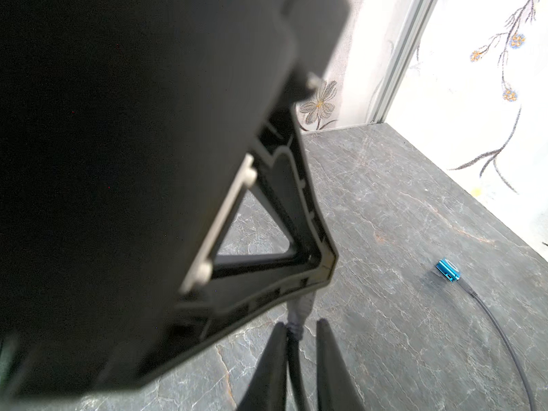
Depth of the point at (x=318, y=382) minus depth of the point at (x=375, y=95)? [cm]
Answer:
Around -54.1 cm, I think.
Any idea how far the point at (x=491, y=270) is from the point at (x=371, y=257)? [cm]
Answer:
~19.4 cm
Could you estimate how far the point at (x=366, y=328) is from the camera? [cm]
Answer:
Estimated at 26.6 cm.
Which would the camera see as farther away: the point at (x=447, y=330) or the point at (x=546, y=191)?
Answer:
The point at (x=546, y=191), it's more distant.
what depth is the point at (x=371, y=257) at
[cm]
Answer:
32.5 cm or so.
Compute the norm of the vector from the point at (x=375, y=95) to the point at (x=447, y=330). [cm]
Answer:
It comes to 56.2 cm.
